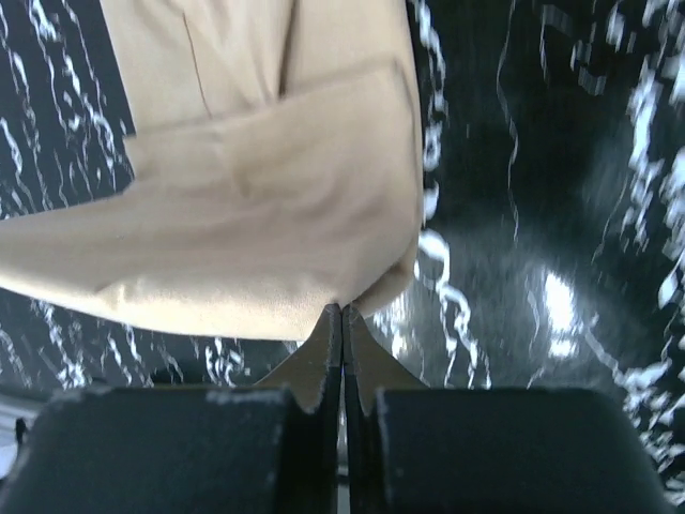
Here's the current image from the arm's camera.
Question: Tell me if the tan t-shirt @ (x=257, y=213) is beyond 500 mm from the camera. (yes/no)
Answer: no

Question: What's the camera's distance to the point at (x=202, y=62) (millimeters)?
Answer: 287 mm

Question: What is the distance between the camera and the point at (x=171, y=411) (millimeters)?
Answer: 33 mm

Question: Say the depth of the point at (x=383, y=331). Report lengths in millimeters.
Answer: 304 mm

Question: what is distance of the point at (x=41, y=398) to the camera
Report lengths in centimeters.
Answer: 56.9 cm

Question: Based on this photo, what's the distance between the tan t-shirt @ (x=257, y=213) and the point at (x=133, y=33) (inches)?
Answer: 6.3 in

